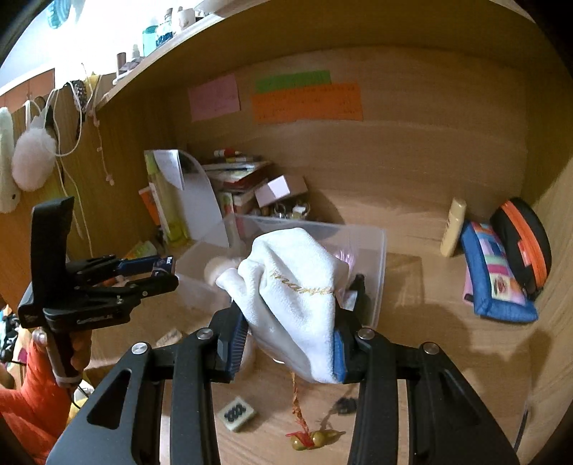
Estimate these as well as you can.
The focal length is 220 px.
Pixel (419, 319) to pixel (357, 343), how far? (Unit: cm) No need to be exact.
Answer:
It comes to 23 cm.
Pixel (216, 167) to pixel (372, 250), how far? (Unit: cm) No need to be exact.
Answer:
It comes to 32 cm.
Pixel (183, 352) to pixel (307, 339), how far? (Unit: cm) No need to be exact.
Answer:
It comes to 5 cm.
